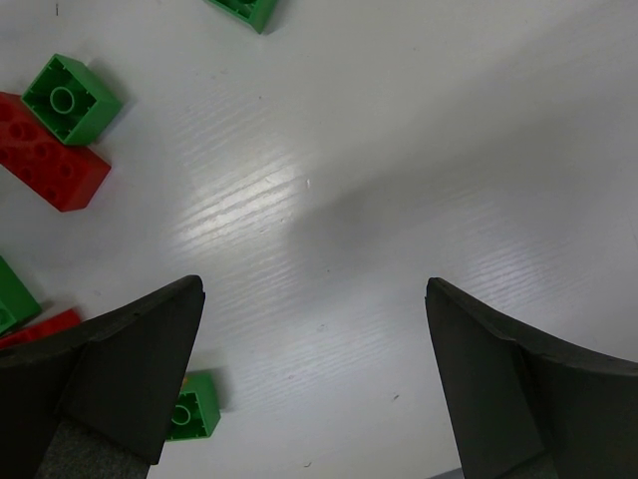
**Is the red long lego at (x=63, y=174) or the dark green lego at (x=18, y=306) located farther from the gripper's fingertips?
[1] the dark green lego
[2] the red long lego**
1

**vertically in the picture, does the red long lego at (x=63, y=174) go down or up to reach the green brick at (x=72, y=102)?
[1] down
[2] up**
2

**Which way — right or left — should the gripper move to line up with the green brick at (x=72, y=102)?
[1] left
[2] right**
1

**Determine whether a 200 millimeters forward translation of the gripper leaves the fingertips short of the point level with the green brick at (x=72, y=102).
[1] No
[2] Yes**
1

